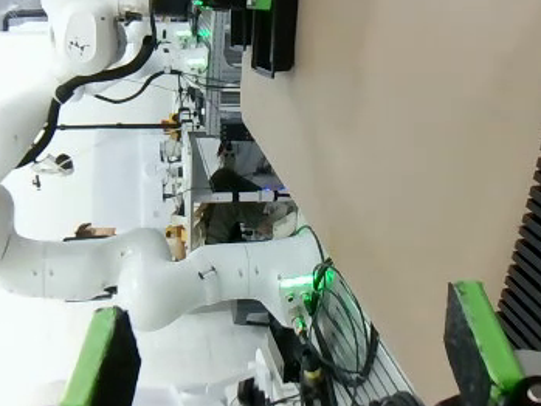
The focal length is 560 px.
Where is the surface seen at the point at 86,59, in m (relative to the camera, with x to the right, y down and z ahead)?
(-0.284, -0.214, 0.808)

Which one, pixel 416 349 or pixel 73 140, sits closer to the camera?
pixel 416 349

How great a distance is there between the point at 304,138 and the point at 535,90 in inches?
17.35

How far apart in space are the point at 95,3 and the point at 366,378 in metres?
0.734

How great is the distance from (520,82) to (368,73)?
0.224 m

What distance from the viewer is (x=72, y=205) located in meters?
2.746

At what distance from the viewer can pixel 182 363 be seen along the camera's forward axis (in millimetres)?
3319

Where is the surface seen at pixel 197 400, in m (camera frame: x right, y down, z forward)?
(-0.180, 0.478, 1.298)

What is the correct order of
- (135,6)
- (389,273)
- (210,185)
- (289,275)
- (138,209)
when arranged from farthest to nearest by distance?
(210,185) → (138,209) → (289,275) → (135,6) → (389,273)

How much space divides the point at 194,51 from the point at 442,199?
251.3cm

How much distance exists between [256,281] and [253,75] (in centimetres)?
38.6

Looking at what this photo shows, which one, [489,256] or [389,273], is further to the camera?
[389,273]

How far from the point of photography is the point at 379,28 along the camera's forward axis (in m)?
0.488

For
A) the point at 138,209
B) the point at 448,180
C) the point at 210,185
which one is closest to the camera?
the point at 448,180

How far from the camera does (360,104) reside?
0.539 m

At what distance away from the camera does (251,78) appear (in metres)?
1.019

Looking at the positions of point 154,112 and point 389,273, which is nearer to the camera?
point 389,273

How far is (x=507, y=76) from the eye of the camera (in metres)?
0.312

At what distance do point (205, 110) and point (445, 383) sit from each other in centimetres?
238.3

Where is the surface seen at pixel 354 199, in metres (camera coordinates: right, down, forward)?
(0.084, -0.004, 0.563)

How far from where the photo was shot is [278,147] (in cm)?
84.3

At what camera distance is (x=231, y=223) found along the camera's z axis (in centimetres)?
314.1

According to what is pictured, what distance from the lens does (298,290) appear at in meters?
1.054
